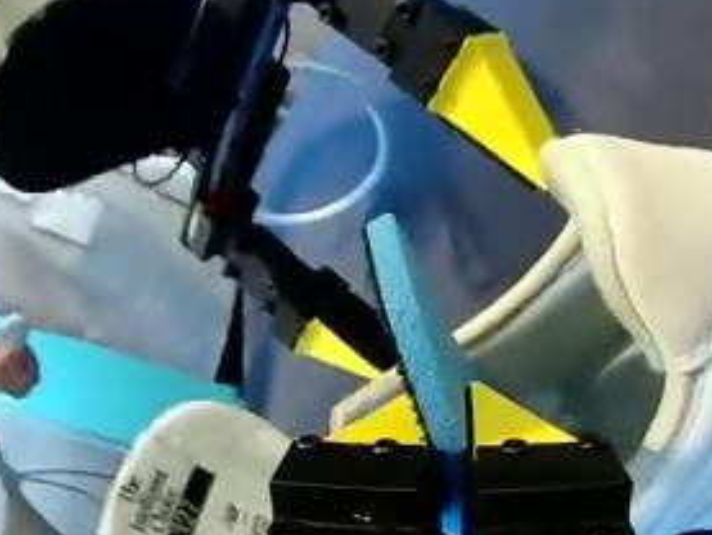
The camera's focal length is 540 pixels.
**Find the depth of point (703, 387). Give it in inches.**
The camera is separated from point (703, 387) by 3 inches.

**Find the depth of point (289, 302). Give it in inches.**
The camera is separated from point (289, 302) by 7 inches.

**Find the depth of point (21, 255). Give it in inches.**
The camera is separated from point (21, 255) by 30 inches.

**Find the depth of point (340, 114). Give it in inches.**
The camera is separated from point (340, 114) by 25 inches.

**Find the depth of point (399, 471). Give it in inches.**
The camera is separated from point (399, 471) by 3 inches.

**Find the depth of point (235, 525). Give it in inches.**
The camera is separated from point (235, 525) by 6 inches.

